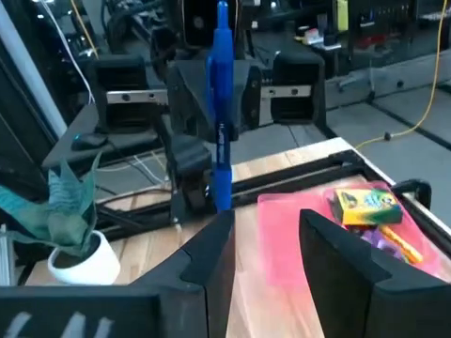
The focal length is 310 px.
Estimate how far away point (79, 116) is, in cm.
121.9
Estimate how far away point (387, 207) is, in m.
0.518
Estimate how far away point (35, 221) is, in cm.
43.9
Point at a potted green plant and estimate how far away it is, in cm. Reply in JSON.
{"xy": [57, 222], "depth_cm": 44.1}
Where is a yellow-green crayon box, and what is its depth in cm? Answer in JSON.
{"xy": [365, 207], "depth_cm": 52.3}
